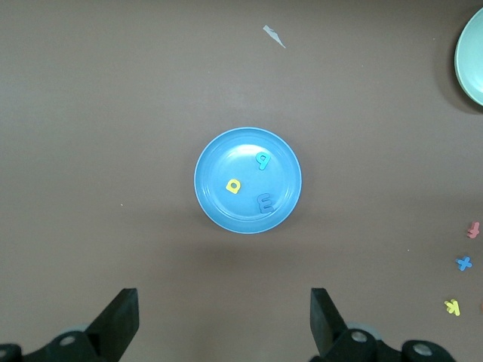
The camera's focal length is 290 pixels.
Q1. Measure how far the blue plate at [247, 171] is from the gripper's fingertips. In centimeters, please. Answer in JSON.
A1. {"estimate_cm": 40.5}

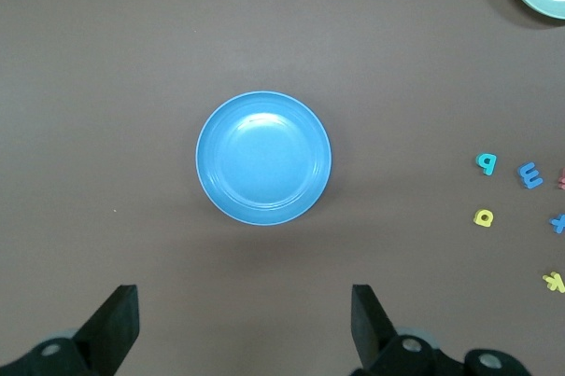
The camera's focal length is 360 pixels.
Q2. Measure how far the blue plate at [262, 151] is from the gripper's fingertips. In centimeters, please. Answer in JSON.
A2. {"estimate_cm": 39.1}

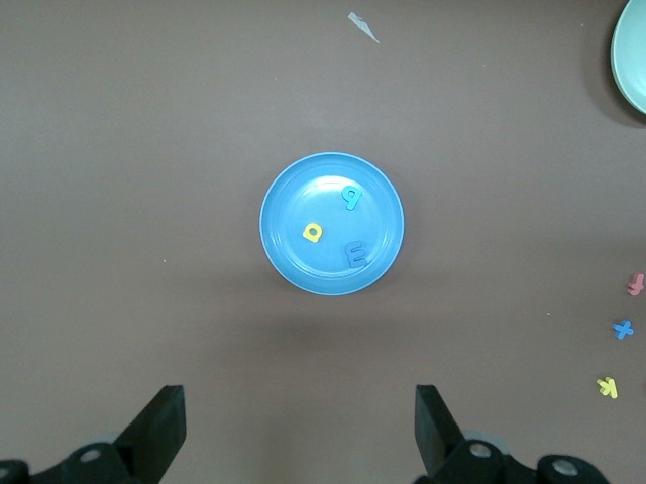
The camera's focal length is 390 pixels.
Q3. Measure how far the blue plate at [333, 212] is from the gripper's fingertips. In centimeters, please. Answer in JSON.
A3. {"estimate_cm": 40.9}

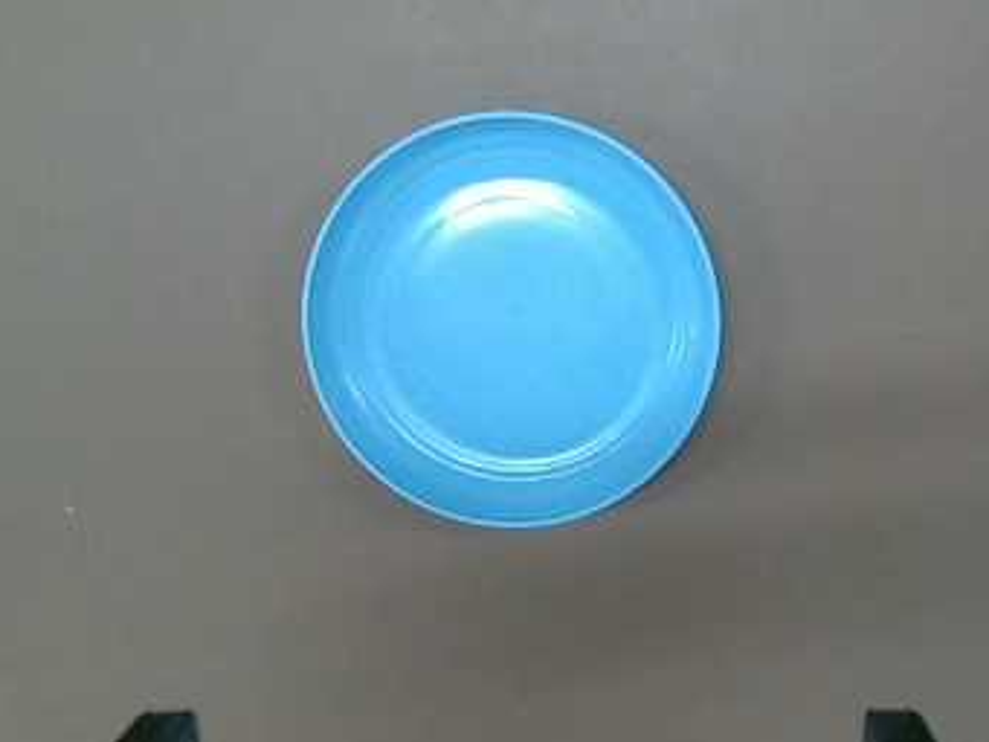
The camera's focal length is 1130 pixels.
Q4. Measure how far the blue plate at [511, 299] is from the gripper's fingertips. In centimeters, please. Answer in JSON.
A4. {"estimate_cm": 39.3}

